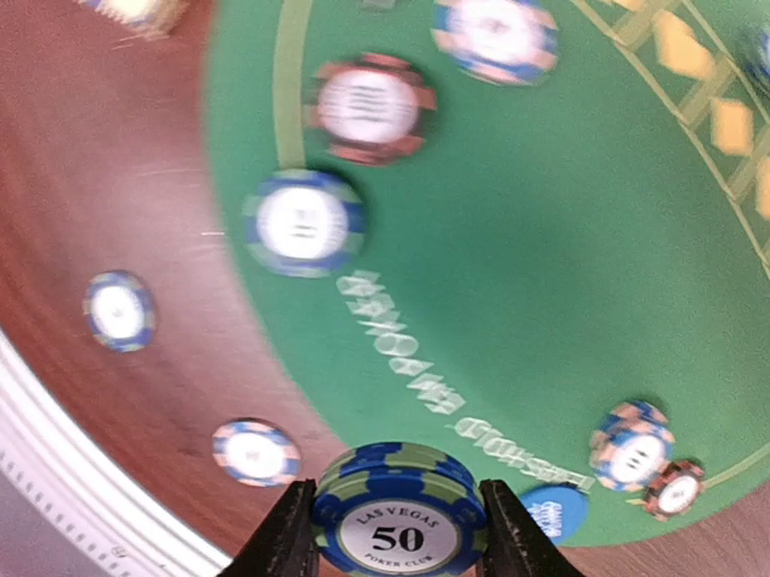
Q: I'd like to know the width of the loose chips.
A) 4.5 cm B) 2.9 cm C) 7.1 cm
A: A)
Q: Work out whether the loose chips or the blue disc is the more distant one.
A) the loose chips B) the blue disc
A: B)
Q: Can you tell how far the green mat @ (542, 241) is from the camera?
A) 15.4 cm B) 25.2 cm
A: A)
